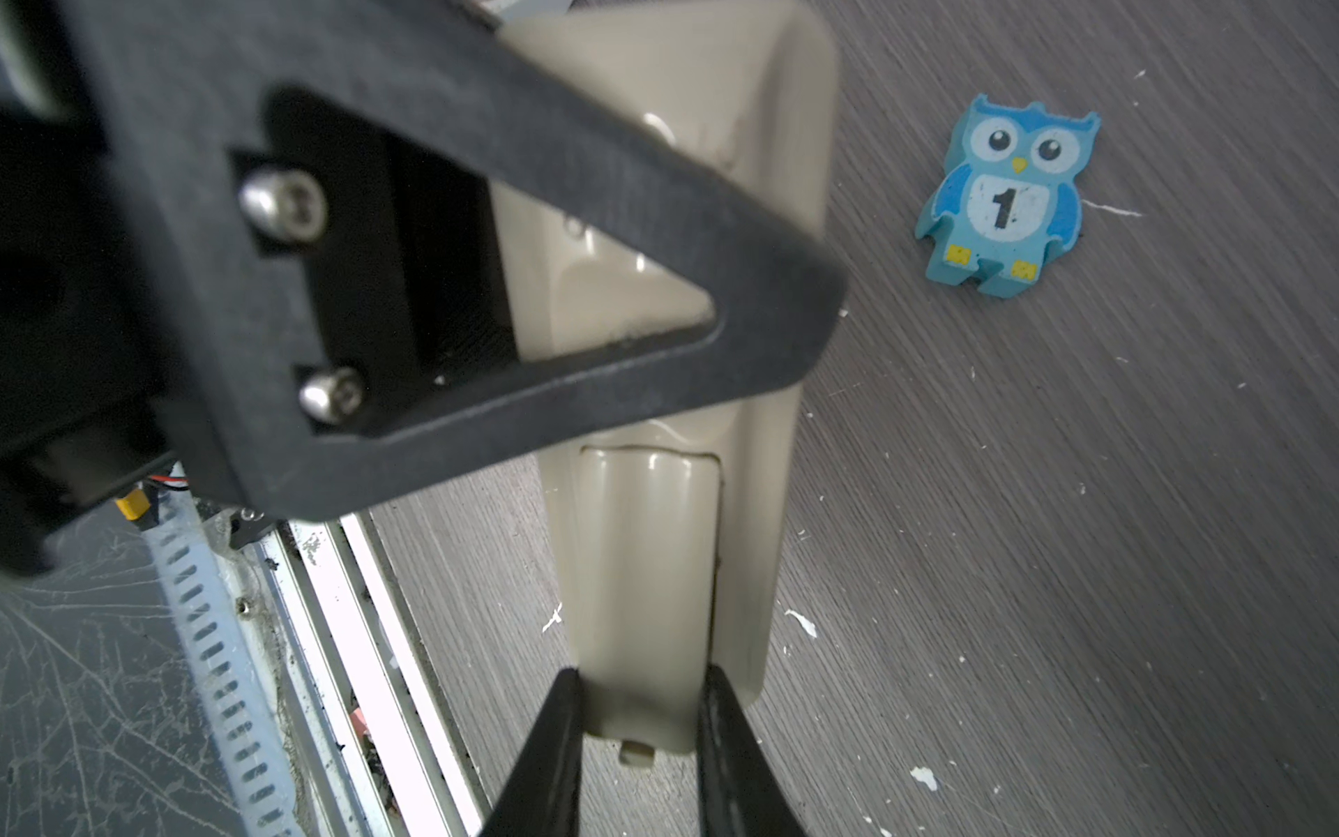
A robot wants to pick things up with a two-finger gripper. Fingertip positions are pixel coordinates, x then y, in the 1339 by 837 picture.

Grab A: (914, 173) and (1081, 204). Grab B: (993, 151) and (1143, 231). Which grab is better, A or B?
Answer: A

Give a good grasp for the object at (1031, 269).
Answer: [[900, 188], [1089, 226]]

